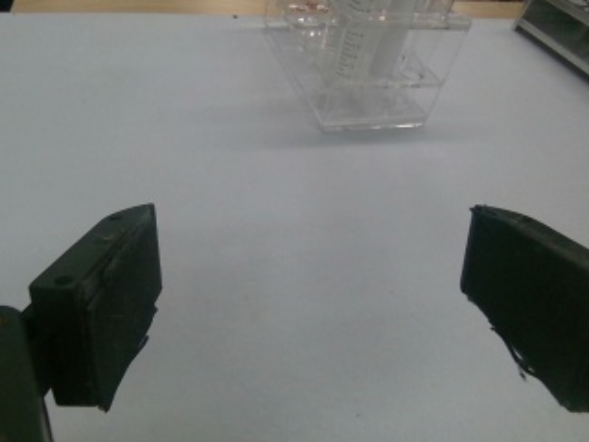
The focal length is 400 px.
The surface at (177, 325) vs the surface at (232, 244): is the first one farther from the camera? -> no
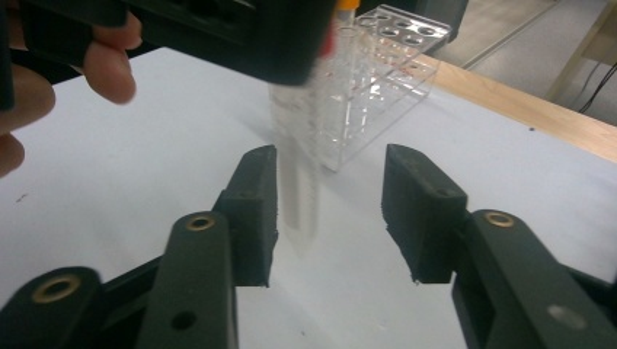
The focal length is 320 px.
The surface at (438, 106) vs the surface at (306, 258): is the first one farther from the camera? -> yes
